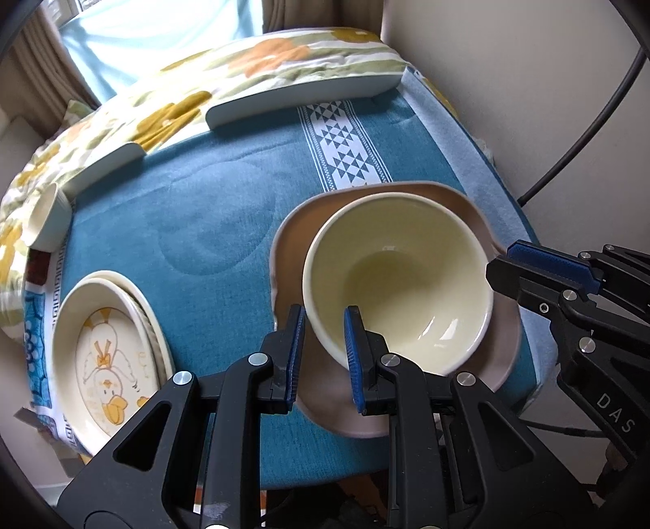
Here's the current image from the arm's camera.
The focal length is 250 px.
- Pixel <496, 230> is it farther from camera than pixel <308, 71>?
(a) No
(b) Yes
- (a)
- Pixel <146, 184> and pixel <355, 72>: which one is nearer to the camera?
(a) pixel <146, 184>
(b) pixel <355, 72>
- (a)
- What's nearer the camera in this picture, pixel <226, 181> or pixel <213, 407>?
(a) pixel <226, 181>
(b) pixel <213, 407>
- (b)
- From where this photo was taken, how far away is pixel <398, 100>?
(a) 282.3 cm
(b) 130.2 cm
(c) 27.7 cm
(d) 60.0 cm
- (c)
